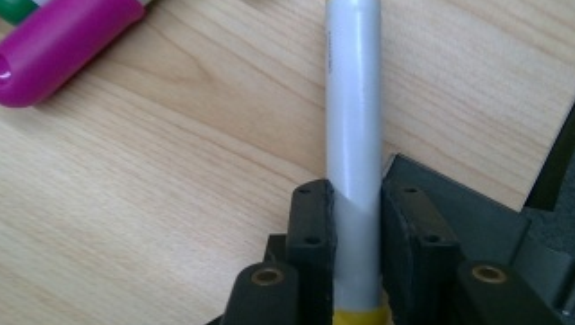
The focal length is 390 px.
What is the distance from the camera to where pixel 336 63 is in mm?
88

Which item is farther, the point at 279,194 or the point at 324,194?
the point at 279,194

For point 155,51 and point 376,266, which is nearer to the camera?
point 376,266

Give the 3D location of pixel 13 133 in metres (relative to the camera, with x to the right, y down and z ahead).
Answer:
(-0.082, -0.008, 0.124)

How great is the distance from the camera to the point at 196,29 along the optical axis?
0.407 feet

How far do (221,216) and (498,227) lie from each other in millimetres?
82

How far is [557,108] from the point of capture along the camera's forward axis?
114 mm

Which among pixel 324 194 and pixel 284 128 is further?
pixel 284 128

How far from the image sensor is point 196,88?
0.122 meters

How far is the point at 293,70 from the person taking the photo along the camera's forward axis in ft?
0.397

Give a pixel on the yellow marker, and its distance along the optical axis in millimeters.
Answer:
(354, 110), 86 millimeters

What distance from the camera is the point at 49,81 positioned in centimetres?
11.6

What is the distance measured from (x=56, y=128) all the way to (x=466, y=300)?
0.398 ft

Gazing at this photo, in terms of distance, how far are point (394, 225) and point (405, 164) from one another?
0.127 ft

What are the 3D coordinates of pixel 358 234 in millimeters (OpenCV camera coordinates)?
(16, 16, 85)

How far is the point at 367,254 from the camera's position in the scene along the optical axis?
0.085 meters

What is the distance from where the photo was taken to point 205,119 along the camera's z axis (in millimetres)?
121
